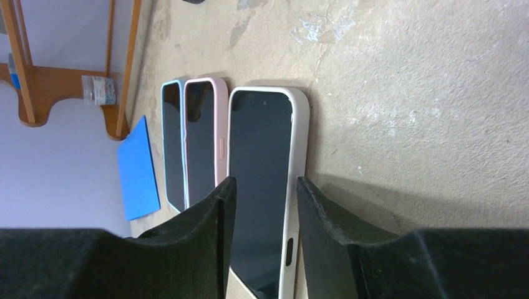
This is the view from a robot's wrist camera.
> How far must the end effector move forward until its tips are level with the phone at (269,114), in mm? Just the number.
39
